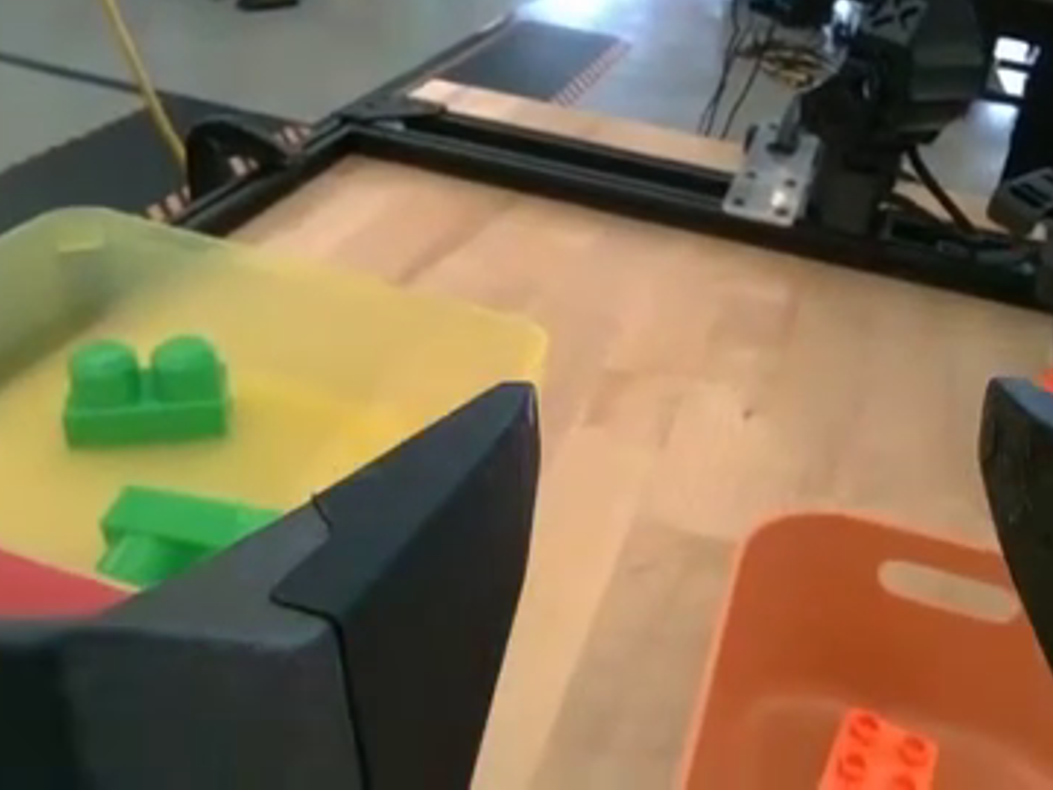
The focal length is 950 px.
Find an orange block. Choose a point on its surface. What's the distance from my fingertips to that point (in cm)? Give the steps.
Where the fingertips would meet: pixel (753, 438), depth ~ 11.0 cm
Orange block: pixel (870, 747), depth ~ 30.0 cm
Forward = object depth - fingertip depth = 30.0 - 11.0 = 19.0 cm
Right of the fingertips ~ 5.5 cm
Down from the fingertips ~ 13.3 cm
Straight-line distance = sqrt(forward**2 + right**2 + down**2) = sqrt(19.0**2 + 5.5**2 + 13.3**2) = 23.8 cm
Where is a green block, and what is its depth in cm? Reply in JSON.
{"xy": [153, 405], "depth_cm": 40.4}
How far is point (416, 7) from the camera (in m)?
3.985
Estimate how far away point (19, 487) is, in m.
0.379
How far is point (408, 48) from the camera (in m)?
3.537
